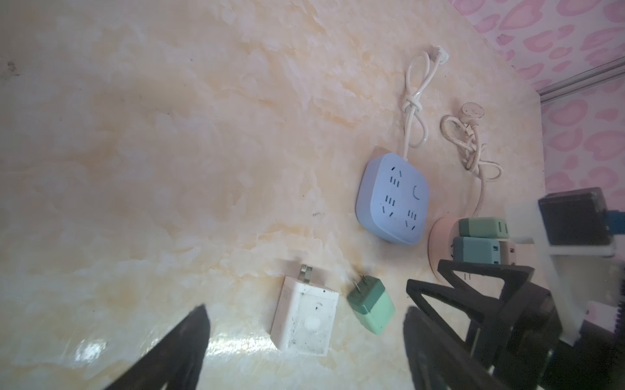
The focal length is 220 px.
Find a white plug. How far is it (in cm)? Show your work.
Pixel: (304, 320)
Edges: (277, 304), (335, 315)
Apparent span = sqrt((335 - 277)^2 + (315 - 304)^2) = 59 px
Physical span: about 5.8 cm
Distance from the camera = focal length * physical span / apparent span = 220 * 5.8 / 59 = 21.6 cm
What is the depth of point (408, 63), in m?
0.367
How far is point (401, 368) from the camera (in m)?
0.290
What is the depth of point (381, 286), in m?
0.255
